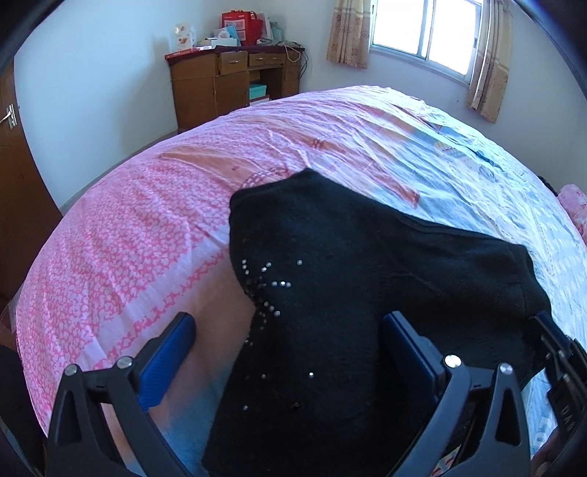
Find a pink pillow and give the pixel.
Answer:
(576, 205)

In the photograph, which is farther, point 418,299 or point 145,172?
point 145,172

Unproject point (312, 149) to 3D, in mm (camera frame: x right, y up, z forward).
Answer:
(29, 114, 237)

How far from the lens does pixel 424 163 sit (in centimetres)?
28.8

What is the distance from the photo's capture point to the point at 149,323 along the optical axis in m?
0.105

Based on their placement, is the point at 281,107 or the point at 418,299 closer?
the point at 418,299

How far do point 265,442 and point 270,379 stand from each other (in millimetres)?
27

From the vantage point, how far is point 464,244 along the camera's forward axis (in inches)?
5.03

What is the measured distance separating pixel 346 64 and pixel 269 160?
218.3 centimetres

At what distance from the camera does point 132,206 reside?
16.5 cm

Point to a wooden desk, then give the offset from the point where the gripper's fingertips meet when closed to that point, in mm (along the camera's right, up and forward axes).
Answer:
(234,84), offset (-370, 1215, 1123)

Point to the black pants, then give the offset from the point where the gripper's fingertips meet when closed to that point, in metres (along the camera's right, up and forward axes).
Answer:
[349,257], offset (0.030, 0.032, -0.026)

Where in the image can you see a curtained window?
(421,33)

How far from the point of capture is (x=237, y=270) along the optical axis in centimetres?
9.7

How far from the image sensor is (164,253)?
136mm

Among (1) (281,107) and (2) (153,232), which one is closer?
(2) (153,232)

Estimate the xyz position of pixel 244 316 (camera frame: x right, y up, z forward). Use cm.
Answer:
(-2.3, -3.5, 11.5)

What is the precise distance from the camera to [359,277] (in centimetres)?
10.1

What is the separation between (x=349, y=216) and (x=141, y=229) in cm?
15.0

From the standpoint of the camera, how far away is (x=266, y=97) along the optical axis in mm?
1680

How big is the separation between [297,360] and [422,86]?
228.9 centimetres
